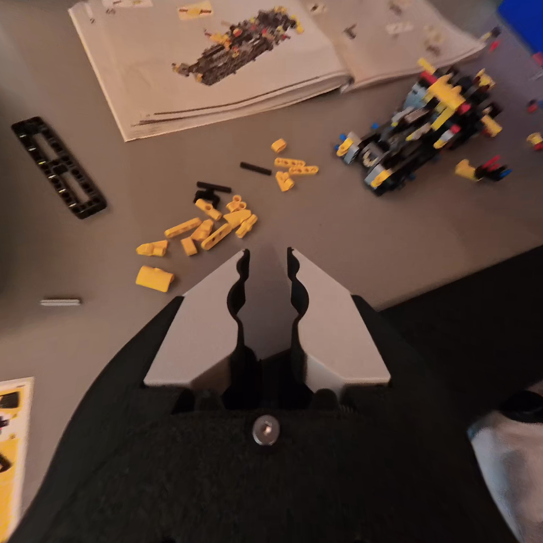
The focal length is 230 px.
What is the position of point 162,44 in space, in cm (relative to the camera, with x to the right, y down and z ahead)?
(-12.1, -25.4, 25.4)

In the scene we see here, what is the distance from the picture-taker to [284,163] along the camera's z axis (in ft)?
0.764

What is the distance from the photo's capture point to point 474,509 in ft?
0.137

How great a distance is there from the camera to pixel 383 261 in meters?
0.222

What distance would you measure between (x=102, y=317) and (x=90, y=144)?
0.522 feet

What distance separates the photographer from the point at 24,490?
0.444 feet

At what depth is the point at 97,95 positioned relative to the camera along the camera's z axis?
0.224 metres

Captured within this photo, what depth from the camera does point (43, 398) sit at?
149 millimetres

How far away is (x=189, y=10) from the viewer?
0.273m

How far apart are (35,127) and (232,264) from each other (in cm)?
23.6

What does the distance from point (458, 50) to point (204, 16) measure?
375 mm

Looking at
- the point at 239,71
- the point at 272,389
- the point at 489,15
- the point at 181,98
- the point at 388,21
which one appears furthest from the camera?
the point at 489,15

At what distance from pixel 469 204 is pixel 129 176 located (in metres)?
0.361

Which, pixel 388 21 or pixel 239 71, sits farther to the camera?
pixel 388 21

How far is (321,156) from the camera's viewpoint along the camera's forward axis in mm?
249

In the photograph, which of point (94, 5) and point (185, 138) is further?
point (94, 5)

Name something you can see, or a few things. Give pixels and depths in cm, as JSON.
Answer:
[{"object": "grey table", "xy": [367, 235], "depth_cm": 22.8}]

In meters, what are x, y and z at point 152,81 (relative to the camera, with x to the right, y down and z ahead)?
(-0.124, -0.199, 0.238)
